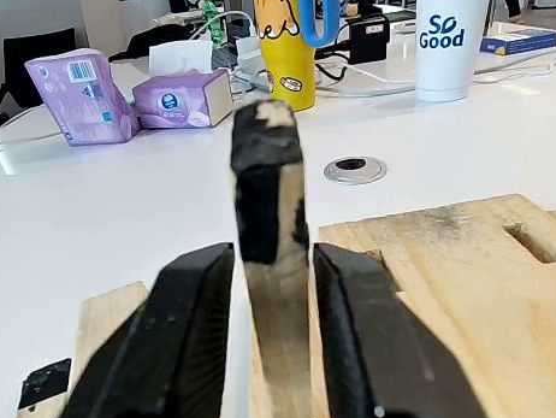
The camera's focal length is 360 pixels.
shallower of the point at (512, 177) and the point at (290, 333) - The point at (290, 333).
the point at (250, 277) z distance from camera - 0.07 meters.
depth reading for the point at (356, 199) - 0.31 meters.
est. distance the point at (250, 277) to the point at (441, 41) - 0.50 meters.
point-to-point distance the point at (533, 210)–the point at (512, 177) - 0.10 meters.
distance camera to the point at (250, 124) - 0.07 meters.
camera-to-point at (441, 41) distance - 0.47 meters.
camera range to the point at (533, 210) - 0.23 meters.
